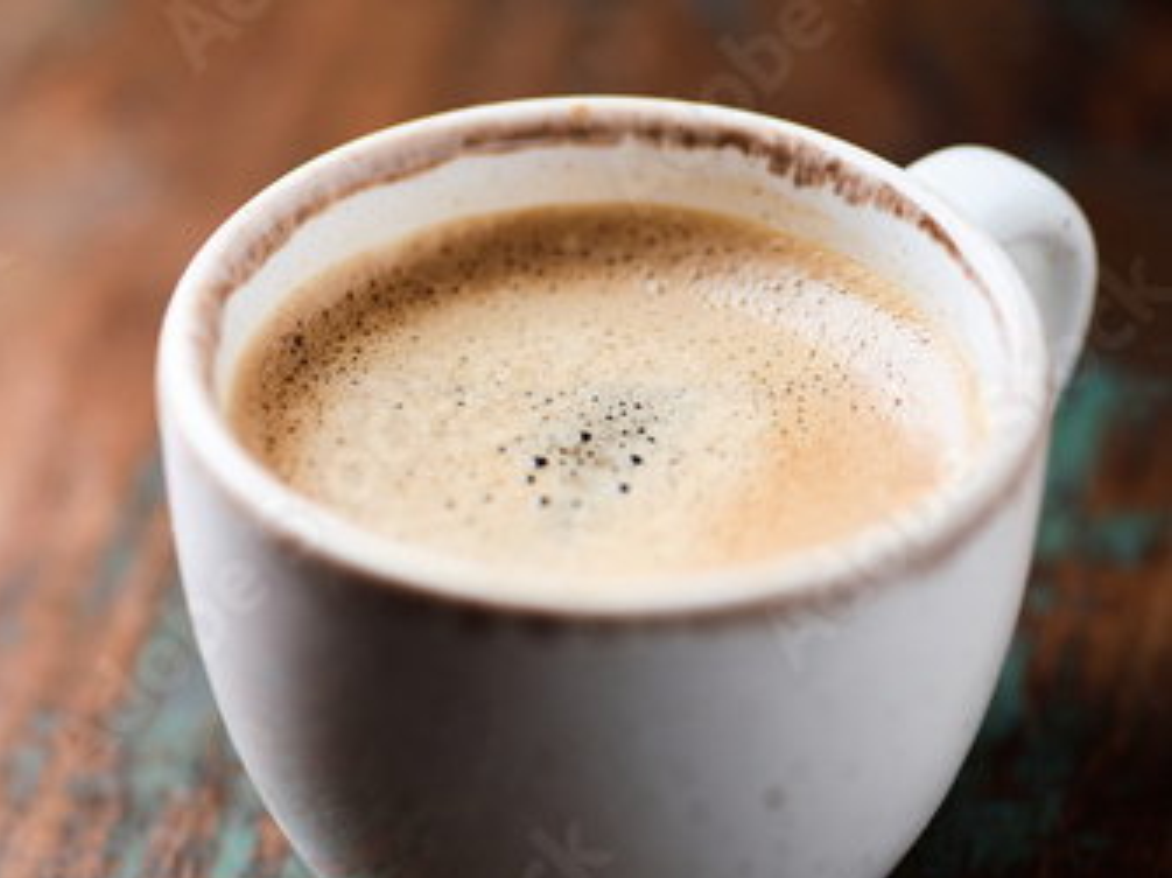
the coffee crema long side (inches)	2.7
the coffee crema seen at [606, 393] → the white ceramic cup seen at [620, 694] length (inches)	1.9
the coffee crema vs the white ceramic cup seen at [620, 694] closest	white ceramic cup
